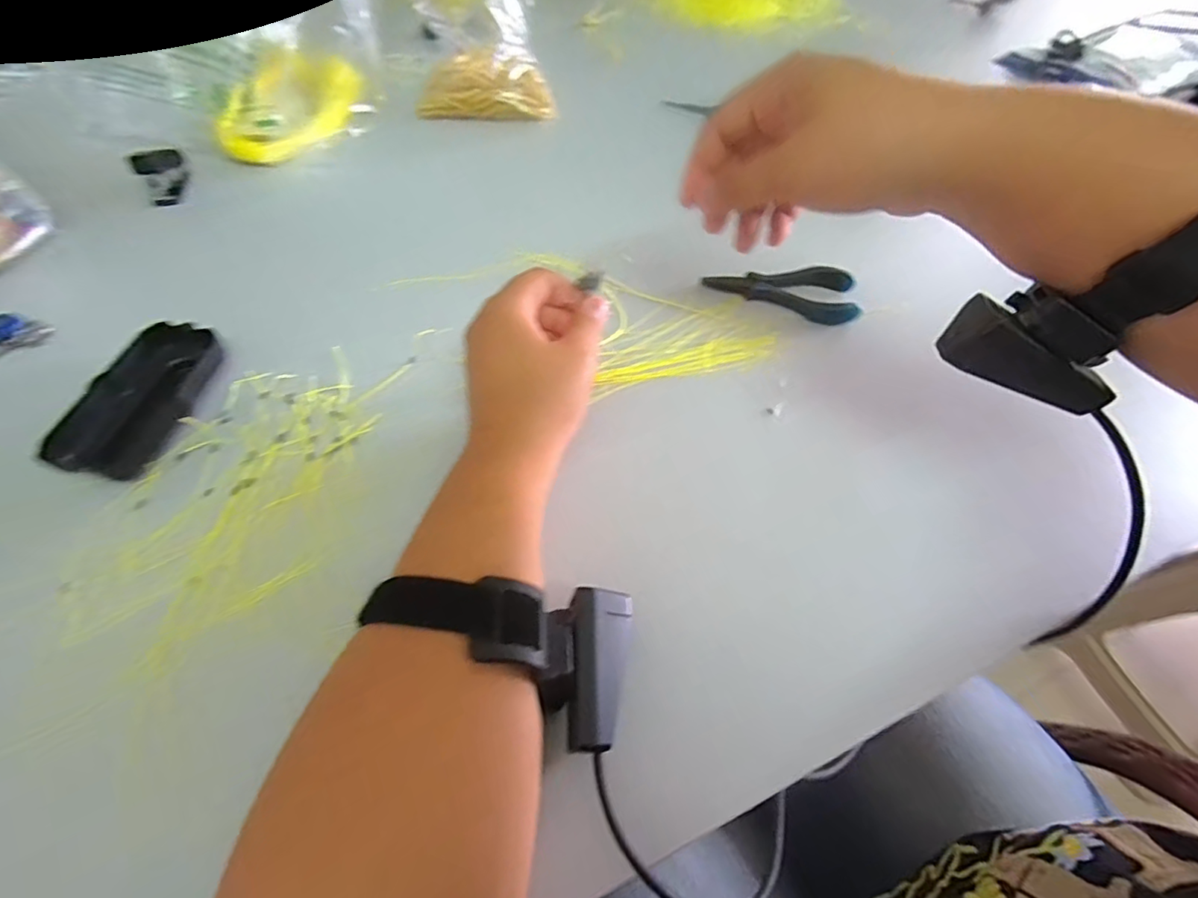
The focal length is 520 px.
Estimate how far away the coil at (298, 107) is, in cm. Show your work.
Opposite edges: (225, 98), (363, 98)
Real span parallel to the image plane ≈ 12.9 cm
Span in the image = 363 − 225 = 138 px
Depth = focal length × real span ÷ span in the image = 520 × 12.9 ÷ 138 = 48.6 cm
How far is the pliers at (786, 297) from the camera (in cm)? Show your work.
Opposite edges: (700, 282), (855, 282)
Real span parallel to the image plane ≈ 12.4 cm
Span in the image = 855 − 700 = 155 px
Depth = focal length × real span ÷ span in the image = 520 × 12.4 ÷ 155 = 41.6 cm
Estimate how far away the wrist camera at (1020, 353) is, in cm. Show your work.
Opposite edges: (950, 321), (1114, 399)
Real span parallel to the image plane ≈ 8.3 cm
Span in the image = √((1114 − 950)² + (399 − 321)²) = 182 px
Depth = focal length × real span ÷ span in the image = 520 × 8.3 ÷ 182 = 23.7 cm
